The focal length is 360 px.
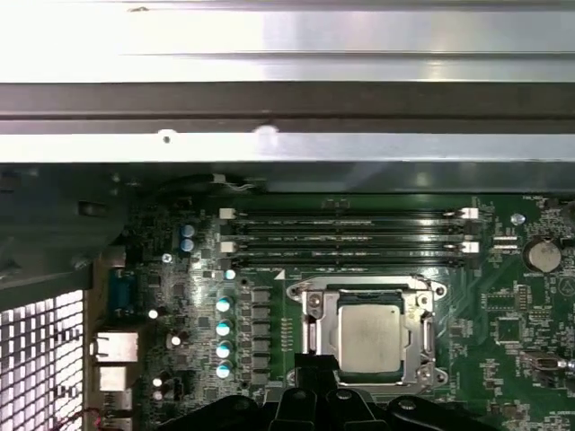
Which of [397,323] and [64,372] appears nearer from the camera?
[64,372]

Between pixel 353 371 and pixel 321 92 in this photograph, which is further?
pixel 353 371

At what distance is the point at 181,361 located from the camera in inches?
8.97

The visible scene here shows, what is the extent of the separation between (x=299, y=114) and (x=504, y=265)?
21.0cm

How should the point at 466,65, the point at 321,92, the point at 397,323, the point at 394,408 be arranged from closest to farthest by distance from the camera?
the point at 321,92
the point at 394,408
the point at 397,323
the point at 466,65

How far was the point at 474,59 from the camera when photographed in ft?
0.821

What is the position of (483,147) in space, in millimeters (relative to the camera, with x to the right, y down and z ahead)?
(46, -17, 83)

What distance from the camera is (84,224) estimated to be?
0.148m

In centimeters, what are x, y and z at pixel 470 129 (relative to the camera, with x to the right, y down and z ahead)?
(4.3, -2.1, 8.3)

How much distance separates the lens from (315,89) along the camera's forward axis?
0.269ft

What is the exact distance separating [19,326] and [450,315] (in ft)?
0.767

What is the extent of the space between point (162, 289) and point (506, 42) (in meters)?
0.291

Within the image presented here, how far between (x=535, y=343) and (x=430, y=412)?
178 mm

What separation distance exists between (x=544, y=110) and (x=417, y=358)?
0.180m

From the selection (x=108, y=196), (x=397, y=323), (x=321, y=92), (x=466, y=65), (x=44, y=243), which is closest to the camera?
(x=321, y=92)

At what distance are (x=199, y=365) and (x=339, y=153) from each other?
194 mm

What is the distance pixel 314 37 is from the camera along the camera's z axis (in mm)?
253

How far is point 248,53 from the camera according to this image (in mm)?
254

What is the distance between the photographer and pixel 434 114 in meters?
0.082

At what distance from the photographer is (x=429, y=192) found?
22.8 cm

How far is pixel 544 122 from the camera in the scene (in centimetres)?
8.3

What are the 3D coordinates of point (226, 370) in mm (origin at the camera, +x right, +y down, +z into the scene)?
(-37, 93, 221)

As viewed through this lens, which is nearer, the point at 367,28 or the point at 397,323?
the point at 397,323
